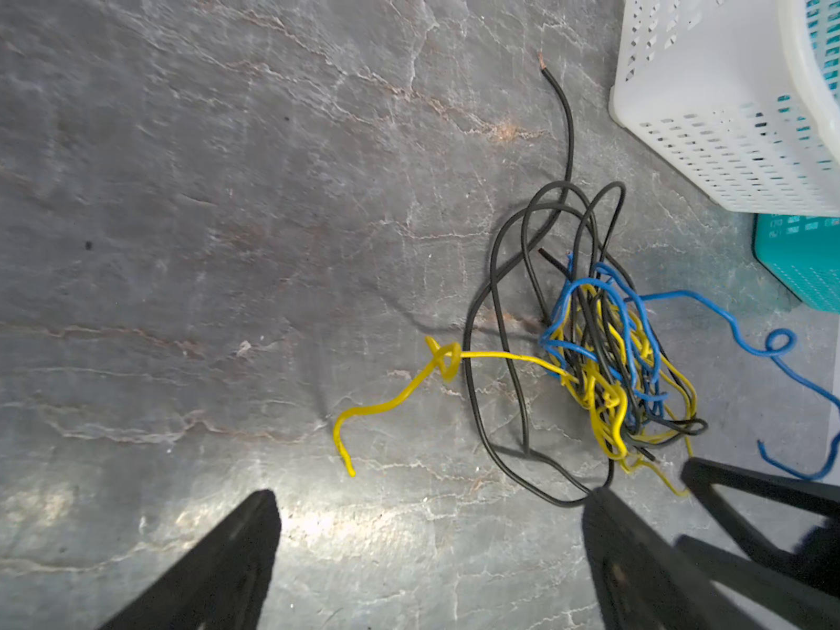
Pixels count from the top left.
Question: What's the distance between the gripper's fingertips and the perforated teal basket at [815, 252] (centimeters)? Just the number.
Answer: 44.4

Question: How far do you have to raise or lower the gripper, in its own frame, to point straight at the white basket at [720, 93] (centimeters)? Just the number. Positive means up.
Answer: 10.0

Question: left/right distance from the fingertips to the white basket at [720, 93]
(Unit: centimeters) Just the number. Use signs: + is left.
Answer: -15.9

Question: find the forward offset of the white basket at [720, 93] from the fingertips along the gripper's pointing direction
(Unit: centimeters) Just the number.
Answer: 15.2

